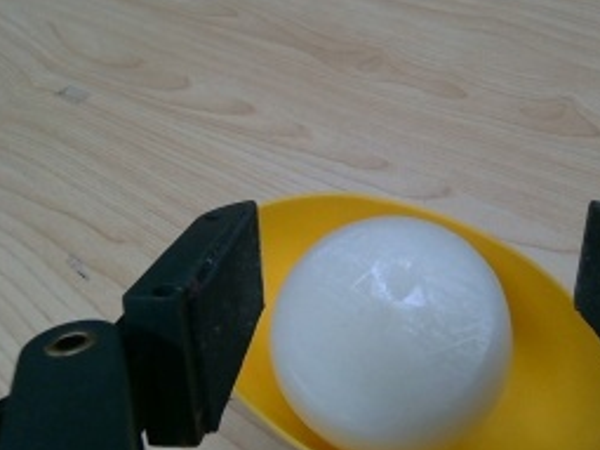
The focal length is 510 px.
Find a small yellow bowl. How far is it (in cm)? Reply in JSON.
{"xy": [540, 446], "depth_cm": 13.2}
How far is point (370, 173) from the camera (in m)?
0.24
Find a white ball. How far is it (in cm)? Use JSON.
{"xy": [391, 319], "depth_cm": 12.9}
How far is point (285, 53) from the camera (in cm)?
29.8
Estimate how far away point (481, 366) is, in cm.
12.4
